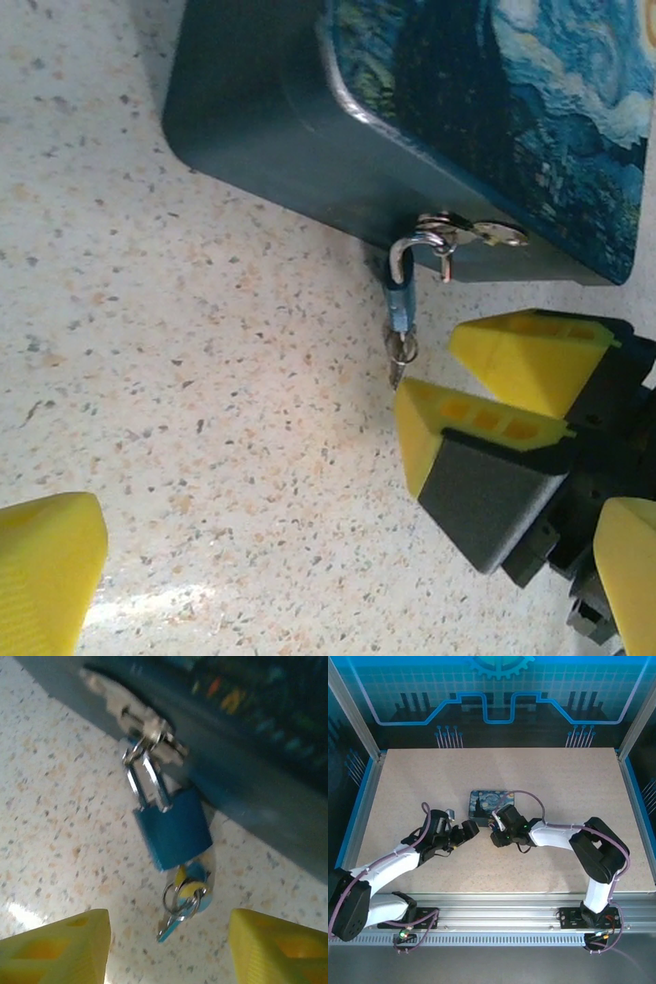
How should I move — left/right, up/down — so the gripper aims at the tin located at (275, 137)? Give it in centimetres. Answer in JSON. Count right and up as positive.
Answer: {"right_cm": -1.8, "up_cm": 5.6}
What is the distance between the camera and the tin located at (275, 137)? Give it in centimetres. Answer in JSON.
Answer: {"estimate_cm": 12.7}
